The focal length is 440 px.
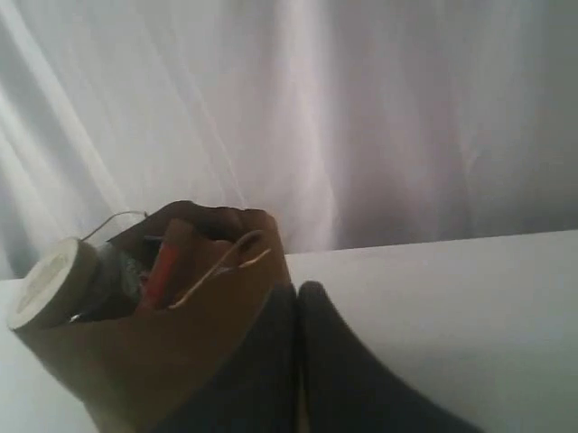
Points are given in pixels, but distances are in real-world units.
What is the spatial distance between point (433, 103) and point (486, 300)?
12.89 inches

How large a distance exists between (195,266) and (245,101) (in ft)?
1.580

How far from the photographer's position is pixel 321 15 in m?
0.725

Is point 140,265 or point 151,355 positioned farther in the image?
point 140,265

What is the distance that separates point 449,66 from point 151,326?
23.28 inches

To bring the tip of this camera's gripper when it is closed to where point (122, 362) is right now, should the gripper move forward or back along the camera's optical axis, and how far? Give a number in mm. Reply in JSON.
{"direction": "forward", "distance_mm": 248}

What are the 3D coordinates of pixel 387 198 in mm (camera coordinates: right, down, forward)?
(192, 3, 858)

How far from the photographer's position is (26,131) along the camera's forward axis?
3.513 ft

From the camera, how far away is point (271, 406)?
6.5 centimetres

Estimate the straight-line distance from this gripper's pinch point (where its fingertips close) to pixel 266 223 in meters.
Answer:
0.322

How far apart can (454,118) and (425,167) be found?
0.331 feet

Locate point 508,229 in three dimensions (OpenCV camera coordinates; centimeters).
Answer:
(40.3, 5.9, 82.3)

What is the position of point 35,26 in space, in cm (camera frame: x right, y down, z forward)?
(-50.0, -33.9, 88.9)

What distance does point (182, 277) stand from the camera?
43.0 centimetres

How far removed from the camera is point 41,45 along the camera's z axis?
911 millimetres

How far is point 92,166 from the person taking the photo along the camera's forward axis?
107.6cm

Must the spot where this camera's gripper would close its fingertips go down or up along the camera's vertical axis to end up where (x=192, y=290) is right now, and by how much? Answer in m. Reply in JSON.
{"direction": "down", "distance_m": 0.049}

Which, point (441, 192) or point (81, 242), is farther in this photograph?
point (441, 192)

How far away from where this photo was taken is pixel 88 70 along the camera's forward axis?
0.920m

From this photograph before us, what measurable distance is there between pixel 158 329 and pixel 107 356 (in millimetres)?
44

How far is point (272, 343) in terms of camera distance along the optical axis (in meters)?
0.086

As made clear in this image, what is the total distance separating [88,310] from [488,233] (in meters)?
0.706

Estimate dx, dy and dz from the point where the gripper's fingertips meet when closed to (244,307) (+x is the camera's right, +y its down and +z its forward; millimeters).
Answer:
(-44, 72, 307)

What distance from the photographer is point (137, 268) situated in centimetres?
47.3

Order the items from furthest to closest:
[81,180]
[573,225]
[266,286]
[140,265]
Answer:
[81,180], [573,225], [140,265], [266,286]

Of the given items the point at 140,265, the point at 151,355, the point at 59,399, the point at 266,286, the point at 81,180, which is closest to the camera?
the point at 151,355
